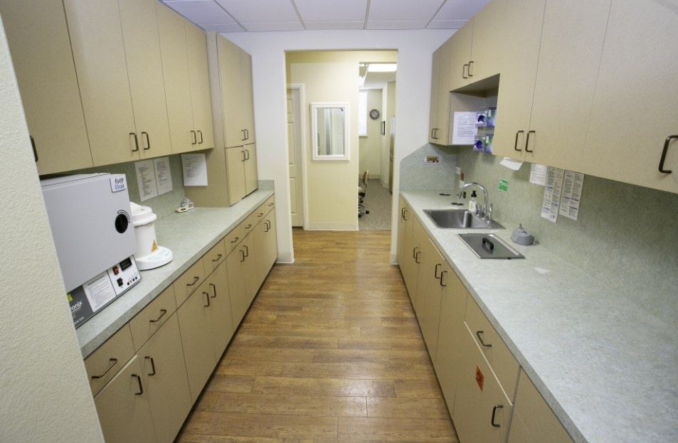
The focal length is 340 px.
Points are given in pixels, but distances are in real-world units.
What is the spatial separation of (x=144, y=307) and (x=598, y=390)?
1.62 meters

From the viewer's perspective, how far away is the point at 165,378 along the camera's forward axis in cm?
161

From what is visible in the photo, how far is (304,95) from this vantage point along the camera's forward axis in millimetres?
4906

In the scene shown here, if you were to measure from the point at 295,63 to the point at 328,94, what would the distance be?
2.03 ft

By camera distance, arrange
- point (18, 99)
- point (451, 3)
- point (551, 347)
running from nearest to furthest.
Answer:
point (18, 99)
point (551, 347)
point (451, 3)

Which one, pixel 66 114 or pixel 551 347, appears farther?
pixel 66 114

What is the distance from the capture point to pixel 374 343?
262cm

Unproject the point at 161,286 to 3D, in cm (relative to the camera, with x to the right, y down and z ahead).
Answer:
(-82, 30, 155)

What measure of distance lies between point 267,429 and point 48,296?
151cm

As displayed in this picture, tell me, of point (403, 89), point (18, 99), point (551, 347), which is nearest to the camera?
point (18, 99)

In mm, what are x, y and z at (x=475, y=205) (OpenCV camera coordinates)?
(1147, -131, 2840)

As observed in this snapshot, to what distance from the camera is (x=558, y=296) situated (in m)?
1.42

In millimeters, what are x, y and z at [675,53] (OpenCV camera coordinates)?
(878, -438, 882)

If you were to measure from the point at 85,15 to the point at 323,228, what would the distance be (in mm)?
4181

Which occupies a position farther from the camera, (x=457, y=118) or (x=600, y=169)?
(x=457, y=118)

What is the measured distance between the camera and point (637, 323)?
122cm

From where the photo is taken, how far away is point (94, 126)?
60.4 inches

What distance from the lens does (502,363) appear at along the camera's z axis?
120cm

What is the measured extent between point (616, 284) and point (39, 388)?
6.42ft

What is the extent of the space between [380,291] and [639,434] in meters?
2.66

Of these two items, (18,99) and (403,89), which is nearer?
(18,99)

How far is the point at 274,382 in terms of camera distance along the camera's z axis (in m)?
2.22

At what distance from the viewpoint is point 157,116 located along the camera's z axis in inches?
81.2
